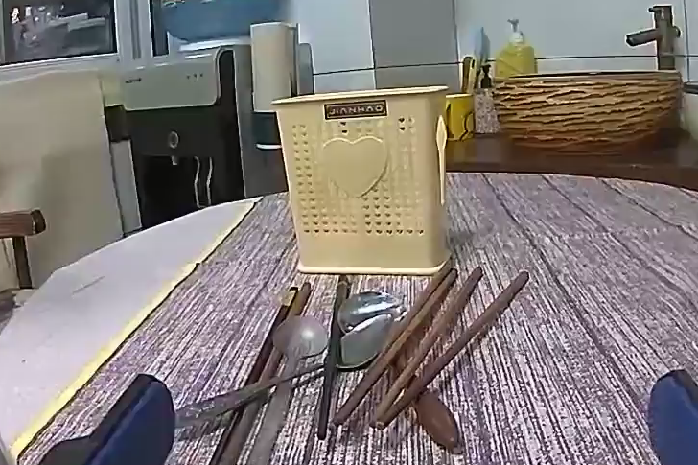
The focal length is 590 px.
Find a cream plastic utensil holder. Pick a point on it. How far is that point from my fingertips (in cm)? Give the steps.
Where the fingertips would meet: at (414, 371), depth ~ 12.9 cm
Cream plastic utensil holder: at (361, 154), depth ~ 48.3 cm
Forward = object depth - fingertip depth = 48.3 - 12.9 = 35.4 cm
Right of the fingertips ~ -4.0 cm
Down from the fingertips ~ -8.1 cm
Straight-line distance = sqrt(forward**2 + right**2 + down**2) = sqrt(35.4**2 + (-4.0)**2 + (-8.1)**2) = 36.5 cm
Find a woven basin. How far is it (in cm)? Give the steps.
Location: (543, 110)
Edges: (586, 74), (589, 150)
Size in the image = sqrt((589 - 586)**2 + (150 - 74)**2) = 76 px
Real size ~ 13.3 cm
Depth = focal length * real size / size in the image = 590 * 13.3 / 76 = 103.2 cm
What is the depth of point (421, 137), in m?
0.470
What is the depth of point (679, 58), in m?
1.242
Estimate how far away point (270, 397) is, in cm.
31.5
